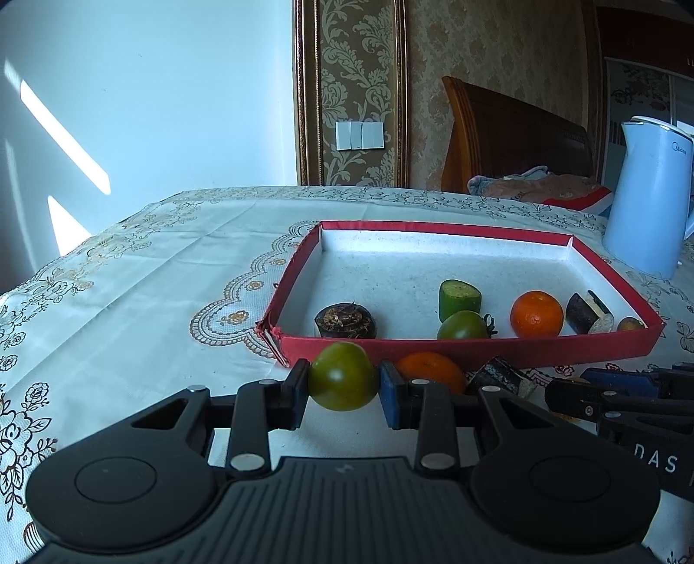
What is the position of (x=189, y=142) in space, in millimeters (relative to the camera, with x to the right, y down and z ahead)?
(-421, -399, 755)

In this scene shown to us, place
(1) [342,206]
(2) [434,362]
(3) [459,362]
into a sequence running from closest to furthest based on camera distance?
(2) [434,362], (3) [459,362], (1) [342,206]

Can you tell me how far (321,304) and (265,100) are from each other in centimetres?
77.0

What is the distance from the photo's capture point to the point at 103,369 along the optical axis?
19.3cm

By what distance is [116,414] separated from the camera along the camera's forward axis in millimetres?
159

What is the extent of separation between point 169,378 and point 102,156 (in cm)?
81.3

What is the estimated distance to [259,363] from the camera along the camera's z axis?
21.0 cm

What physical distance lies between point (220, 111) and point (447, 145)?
909mm

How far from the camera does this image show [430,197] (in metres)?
0.586

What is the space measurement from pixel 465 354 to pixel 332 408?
91 mm

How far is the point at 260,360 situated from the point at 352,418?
7.8 cm

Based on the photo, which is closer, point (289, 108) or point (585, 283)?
point (585, 283)

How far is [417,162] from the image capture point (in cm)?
115.6

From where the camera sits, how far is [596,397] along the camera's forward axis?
0.366ft

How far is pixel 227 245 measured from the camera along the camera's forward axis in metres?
0.390

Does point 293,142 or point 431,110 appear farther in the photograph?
point 431,110

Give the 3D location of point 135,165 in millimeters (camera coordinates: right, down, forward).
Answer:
(-568, -335, 709)

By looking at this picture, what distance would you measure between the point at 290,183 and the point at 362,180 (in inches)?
9.72

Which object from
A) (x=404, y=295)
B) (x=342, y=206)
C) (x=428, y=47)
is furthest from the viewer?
(x=428, y=47)

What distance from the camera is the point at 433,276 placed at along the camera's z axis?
0.311 m

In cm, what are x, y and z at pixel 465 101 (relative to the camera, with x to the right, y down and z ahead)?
(47.6, -73.3, 105.6)

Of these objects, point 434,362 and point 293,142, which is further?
point 293,142

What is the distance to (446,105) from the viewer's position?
1118 millimetres
